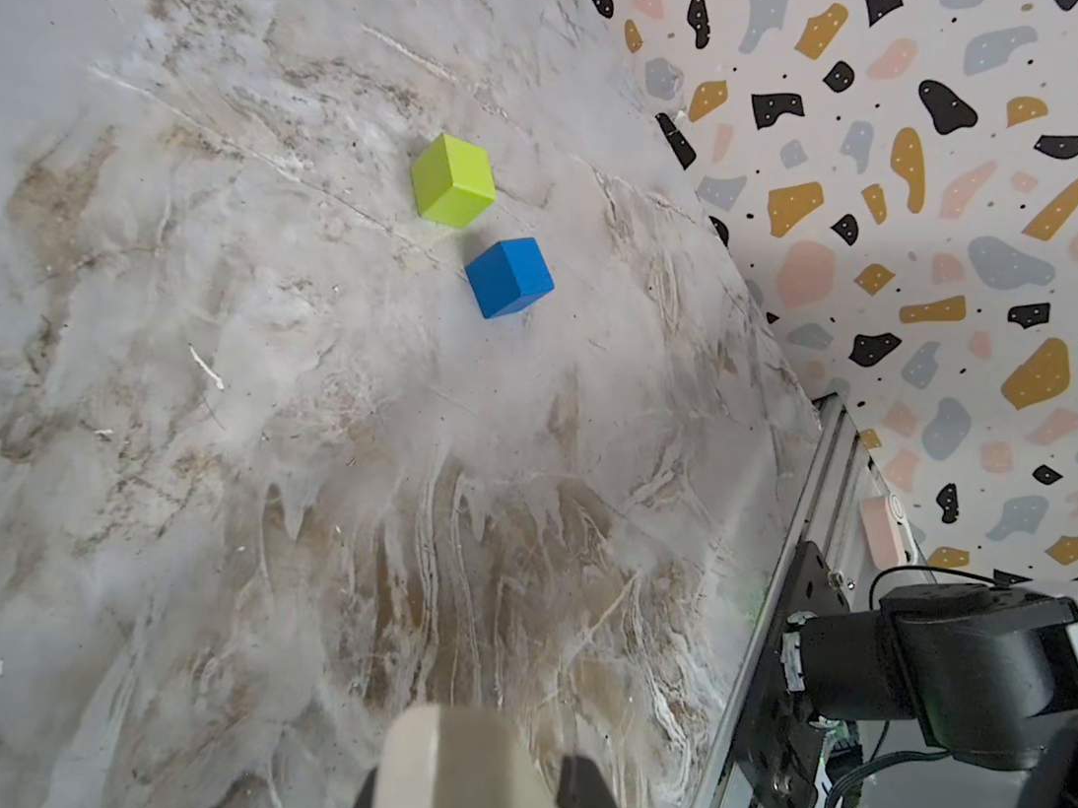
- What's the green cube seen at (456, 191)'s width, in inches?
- 1.8 inches
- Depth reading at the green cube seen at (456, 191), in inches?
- 13.3 inches
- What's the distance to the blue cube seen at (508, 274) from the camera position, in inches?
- 13.5 inches
